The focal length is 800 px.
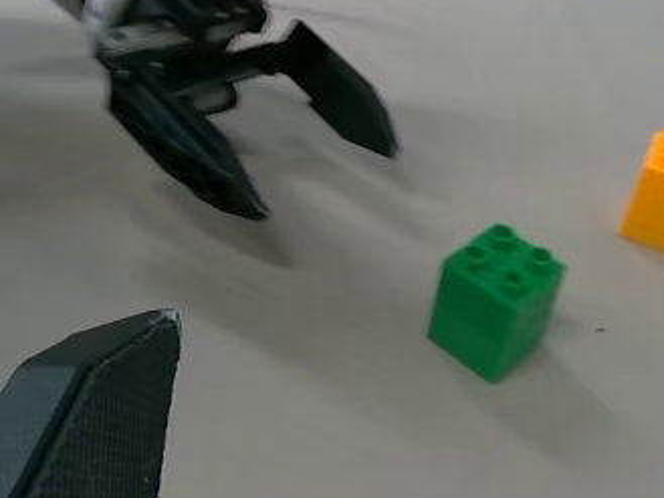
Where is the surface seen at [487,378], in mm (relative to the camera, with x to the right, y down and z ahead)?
(52, 43, 265)

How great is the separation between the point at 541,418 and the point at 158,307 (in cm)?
13.5

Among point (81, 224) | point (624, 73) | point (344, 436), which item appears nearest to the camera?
point (344, 436)

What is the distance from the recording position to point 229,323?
27.7 cm

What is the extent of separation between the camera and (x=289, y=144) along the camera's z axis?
0.363m

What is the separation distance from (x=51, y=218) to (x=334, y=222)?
0.356 feet

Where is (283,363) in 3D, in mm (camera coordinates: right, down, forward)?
(-15, 38, 265)

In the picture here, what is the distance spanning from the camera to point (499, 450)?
245mm

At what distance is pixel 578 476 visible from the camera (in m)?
0.239

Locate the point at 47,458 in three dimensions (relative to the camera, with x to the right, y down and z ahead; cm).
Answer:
(-2.3, 1.7, 6.7)

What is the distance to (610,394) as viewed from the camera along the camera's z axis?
265mm

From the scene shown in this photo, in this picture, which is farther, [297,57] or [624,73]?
[624,73]

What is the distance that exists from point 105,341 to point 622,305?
0.256 m

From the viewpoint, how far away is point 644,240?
1.072 feet

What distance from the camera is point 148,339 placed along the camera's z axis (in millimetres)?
89

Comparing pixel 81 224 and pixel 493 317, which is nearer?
pixel 493 317

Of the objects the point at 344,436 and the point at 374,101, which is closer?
the point at 344,436

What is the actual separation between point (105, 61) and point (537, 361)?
0.619 ft

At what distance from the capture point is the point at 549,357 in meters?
0.277

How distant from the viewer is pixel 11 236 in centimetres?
30.3

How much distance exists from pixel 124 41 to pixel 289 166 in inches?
3.44

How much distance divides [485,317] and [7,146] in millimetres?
218

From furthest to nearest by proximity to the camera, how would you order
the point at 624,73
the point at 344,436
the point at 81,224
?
the point at 624,73
the point at 81,224
the point at 344,436
